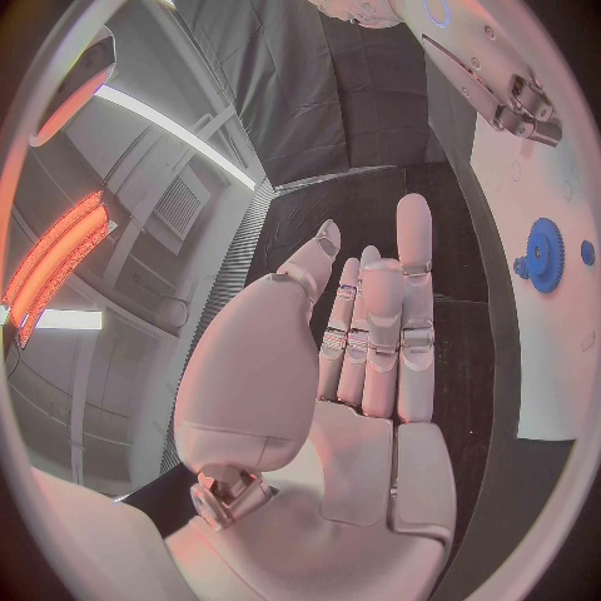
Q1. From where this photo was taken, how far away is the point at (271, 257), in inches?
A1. About 45.4 in.

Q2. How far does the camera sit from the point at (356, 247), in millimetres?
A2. About 850 mm.

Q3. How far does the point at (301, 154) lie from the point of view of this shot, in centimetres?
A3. About 105.7 cm.

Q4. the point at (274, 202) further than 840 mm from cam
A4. Yes.

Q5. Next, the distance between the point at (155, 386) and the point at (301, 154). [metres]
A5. About 2.212 m.

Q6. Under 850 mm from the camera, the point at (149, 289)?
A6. No.

